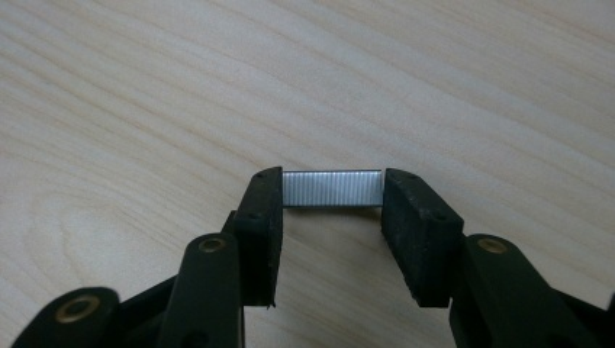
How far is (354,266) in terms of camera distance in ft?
0.37

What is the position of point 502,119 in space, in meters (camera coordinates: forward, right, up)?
(0.119, 0.074, 0.021)

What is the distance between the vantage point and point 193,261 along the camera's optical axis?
0.06 m

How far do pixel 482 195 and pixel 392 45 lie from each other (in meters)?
0.07

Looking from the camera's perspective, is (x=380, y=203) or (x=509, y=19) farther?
(x=509, y=19)

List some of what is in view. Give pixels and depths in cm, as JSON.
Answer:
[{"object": "staple strip", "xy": [331, 189], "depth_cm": 9.3}]

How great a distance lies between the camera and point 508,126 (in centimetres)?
11.9

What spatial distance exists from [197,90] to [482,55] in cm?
11.3

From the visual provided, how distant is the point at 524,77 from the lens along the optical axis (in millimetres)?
121

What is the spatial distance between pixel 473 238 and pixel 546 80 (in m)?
0.09

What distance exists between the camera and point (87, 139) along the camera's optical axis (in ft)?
0.41

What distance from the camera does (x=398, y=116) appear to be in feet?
0.40

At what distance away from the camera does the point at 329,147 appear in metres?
0.12

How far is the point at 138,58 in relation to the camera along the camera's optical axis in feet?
0.42

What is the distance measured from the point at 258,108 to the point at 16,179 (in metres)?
0.10

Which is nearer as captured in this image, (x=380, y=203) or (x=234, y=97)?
(x=380, y=203)

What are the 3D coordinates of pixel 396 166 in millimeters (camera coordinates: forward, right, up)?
(118, 34, 3)
